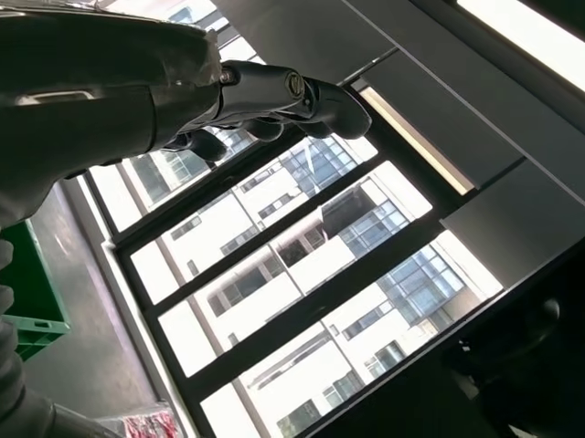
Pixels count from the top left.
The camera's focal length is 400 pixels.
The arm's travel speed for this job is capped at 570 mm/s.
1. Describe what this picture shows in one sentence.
A dark robotic hand reaches across a tilted indoor view with a green plastic container at the left and large windows looking out on a pale building.
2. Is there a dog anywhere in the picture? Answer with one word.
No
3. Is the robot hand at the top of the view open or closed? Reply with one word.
Open
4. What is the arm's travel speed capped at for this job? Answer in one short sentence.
The arm's travel speed is capped at 570 mm/s.
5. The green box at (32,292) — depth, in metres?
About 0.501 m.
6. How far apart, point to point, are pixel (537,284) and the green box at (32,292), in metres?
About 0.571 m.
